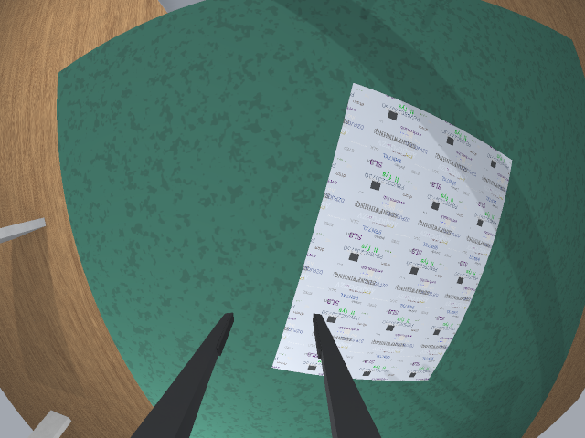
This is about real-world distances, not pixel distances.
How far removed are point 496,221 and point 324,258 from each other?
207 mm

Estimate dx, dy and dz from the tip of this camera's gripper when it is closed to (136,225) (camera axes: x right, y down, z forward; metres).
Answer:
(-0.142, -0.044, 0.094)

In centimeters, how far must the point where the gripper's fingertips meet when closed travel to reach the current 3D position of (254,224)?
10.9

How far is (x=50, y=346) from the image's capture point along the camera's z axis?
0.988m

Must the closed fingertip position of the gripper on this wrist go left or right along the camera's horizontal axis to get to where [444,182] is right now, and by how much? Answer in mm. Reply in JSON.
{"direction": "right", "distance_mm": 159}

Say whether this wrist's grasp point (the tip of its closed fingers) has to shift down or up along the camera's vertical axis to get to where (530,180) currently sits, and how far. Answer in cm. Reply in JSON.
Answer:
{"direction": "up", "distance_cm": 9.9}

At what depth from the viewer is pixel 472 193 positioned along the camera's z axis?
0.719ft

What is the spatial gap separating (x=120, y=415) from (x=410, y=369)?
76.56 inches

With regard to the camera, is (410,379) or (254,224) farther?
(410,379)

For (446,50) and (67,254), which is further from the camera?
(67,254)

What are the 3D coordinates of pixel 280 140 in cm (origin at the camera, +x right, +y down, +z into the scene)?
(-1.0, -6.7, 20.8)

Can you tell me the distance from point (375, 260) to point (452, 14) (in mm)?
301

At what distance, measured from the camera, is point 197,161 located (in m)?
0.208

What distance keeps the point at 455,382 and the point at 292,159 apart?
0.380 m

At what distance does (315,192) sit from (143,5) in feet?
4.189

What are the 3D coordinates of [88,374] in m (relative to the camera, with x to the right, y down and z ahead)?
(-1.285, 0.980, 1.018)

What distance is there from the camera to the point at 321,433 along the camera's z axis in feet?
0.883

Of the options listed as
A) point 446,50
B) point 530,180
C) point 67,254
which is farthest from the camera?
point 67,254

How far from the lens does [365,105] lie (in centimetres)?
20.4

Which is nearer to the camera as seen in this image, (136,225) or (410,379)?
(136,225)

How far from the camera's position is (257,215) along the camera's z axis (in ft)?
0.714

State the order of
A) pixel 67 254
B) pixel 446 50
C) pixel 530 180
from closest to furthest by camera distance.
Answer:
pixel 446 50, pixel 530 180, pixel 67 254

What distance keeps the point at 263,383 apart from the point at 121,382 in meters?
1.447

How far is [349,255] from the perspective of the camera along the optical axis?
22.5cm

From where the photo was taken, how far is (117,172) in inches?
8.14

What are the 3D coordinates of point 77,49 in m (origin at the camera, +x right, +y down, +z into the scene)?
(-1.062, -0.837, 0.730)

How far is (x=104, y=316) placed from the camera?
0.232 meters
